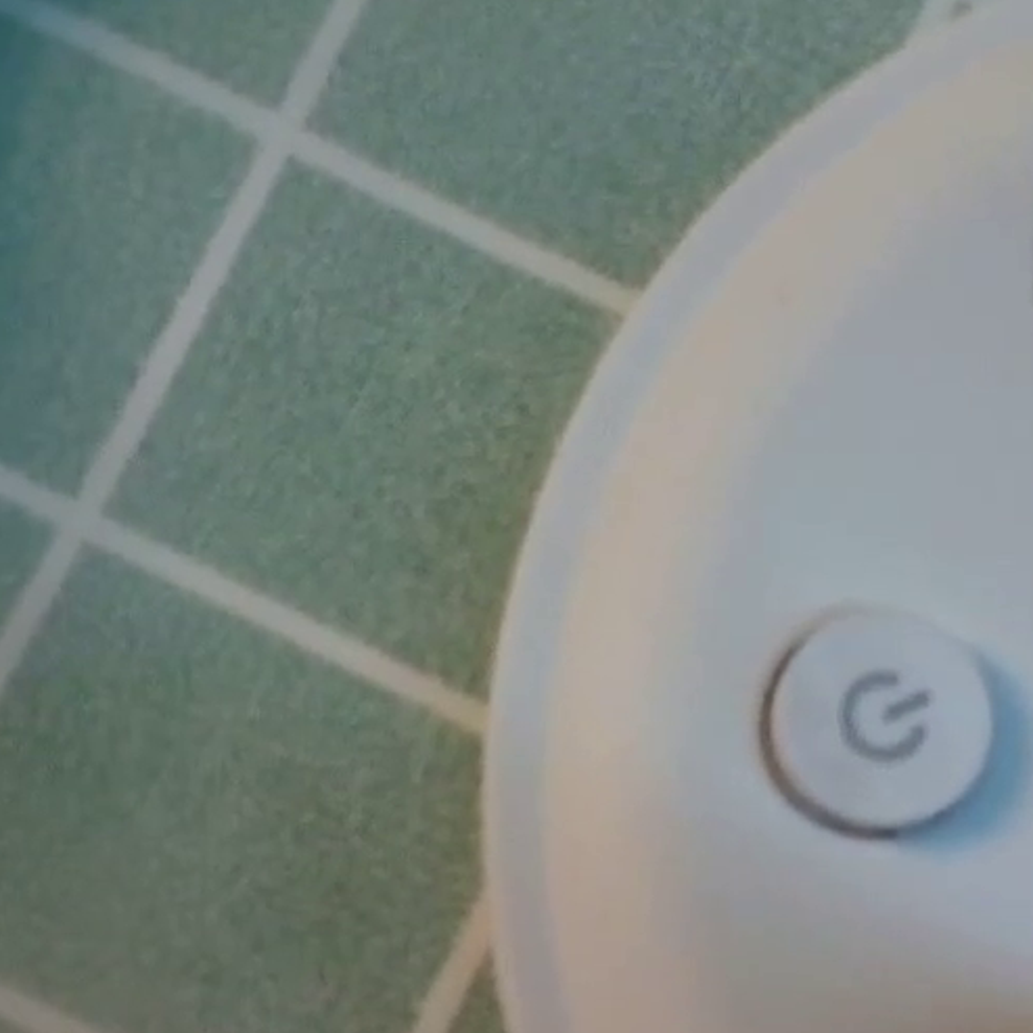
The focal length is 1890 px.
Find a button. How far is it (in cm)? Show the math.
Pixel: (877, 720)
Edge pixels: (771, 687), (985, 759)
Size in pixels = √((985 − 771)² + (759 − 687)²) = 226 px
Physical size ≈ 1.6 cm
Depth = focal length × physical size ÷ size in pixels = 1890 × 1.6 ÷ 226 = 13.4 cm
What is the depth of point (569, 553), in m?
0.142
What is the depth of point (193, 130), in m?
0.168
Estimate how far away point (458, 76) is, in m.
0.168
